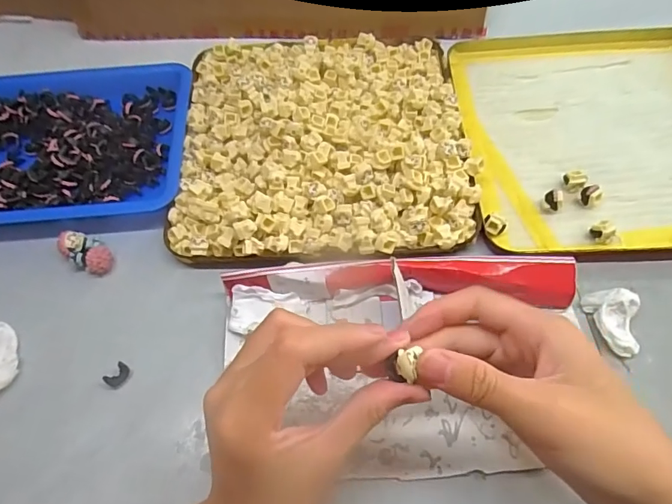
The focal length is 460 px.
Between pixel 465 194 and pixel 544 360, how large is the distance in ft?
0.55

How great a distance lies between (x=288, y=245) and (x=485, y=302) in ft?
0.51

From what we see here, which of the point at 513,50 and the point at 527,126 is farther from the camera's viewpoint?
the point at 513,50

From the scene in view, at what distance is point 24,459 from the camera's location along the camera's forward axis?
0.929 ft

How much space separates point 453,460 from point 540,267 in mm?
137

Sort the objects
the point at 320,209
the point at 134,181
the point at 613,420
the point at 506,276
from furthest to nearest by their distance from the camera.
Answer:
the point at 134,181
the point at 320,209
the point at 506,276
the point at 613,420

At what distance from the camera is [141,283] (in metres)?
0.35

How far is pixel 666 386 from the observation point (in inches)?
11.62

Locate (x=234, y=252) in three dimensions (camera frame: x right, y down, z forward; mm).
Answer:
(-75, 0, 343)

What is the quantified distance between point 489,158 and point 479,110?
0.173 ft

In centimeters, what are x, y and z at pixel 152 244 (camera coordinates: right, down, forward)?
(-14.3, -0.6, 36.0)

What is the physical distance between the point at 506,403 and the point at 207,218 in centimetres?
23.8

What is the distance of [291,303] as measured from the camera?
32.4 cm

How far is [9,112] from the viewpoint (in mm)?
416

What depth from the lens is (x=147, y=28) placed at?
0.49 meters

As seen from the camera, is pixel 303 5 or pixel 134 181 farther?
pixel 303 5

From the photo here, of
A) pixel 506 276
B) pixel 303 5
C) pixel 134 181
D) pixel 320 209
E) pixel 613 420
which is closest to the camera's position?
pixel 613 420

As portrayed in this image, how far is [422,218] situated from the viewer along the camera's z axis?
335 mm

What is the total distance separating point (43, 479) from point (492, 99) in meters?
0.45

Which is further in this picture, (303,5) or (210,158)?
(303,5)

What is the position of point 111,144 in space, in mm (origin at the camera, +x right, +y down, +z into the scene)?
(-194, -93, 399)

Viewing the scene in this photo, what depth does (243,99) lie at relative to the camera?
39.0 centimetres

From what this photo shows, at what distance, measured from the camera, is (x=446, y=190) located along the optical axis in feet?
1.12
